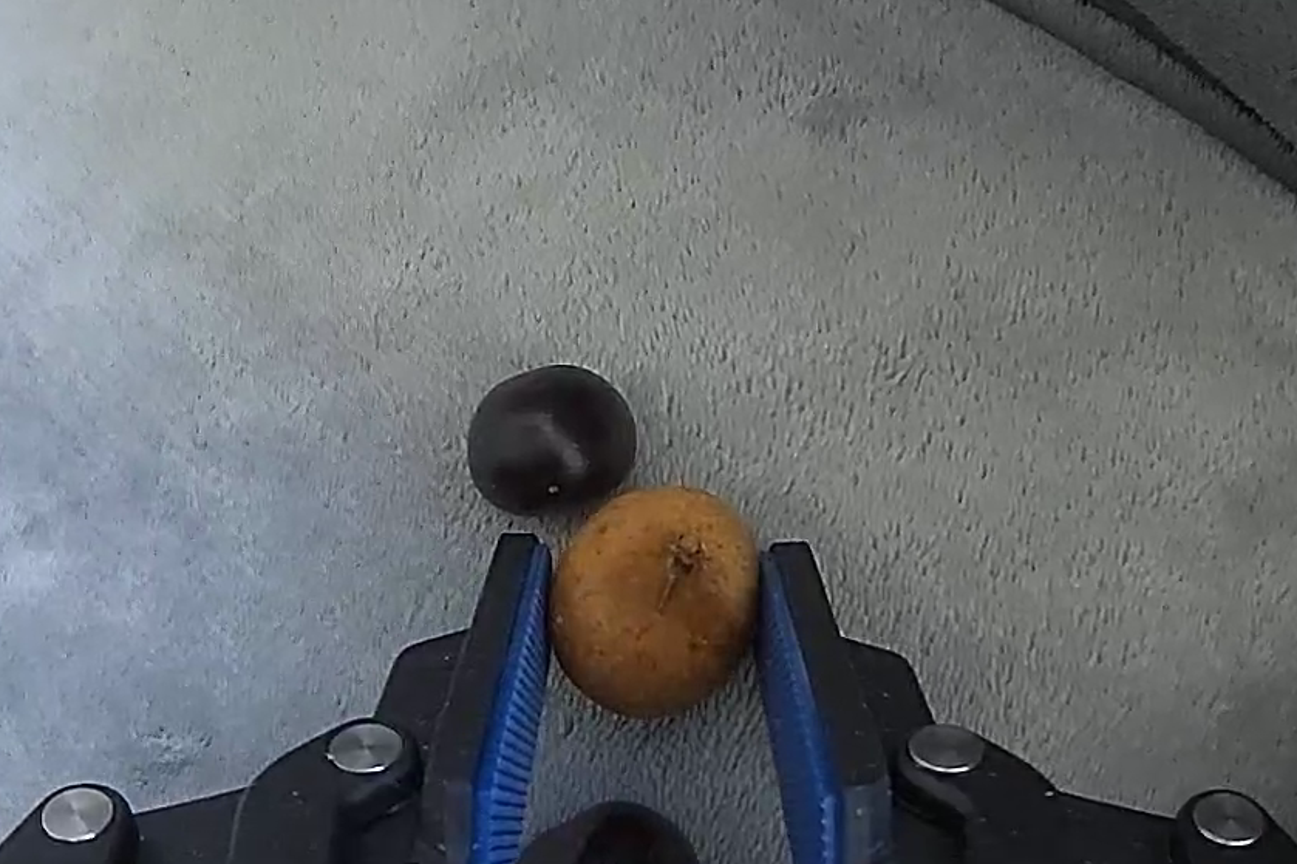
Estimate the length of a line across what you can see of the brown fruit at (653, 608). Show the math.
Physical size: about 2.8 cm
Endpoints: (653, 489), (653, 716)
Size in the image = 716 - 489 = 227 px
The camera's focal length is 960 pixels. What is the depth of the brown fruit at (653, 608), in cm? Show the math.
Distance = focal length * physical size / size in the image = 960 * 2.8 / 227 = 11.8 cm
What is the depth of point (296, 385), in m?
0.152
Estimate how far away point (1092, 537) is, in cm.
12.2
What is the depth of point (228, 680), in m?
0.135
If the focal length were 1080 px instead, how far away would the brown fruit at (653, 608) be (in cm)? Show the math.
Distance = focal length * physical size / size in the image = 1080 * 2.8 / 227 = 13.3 cm
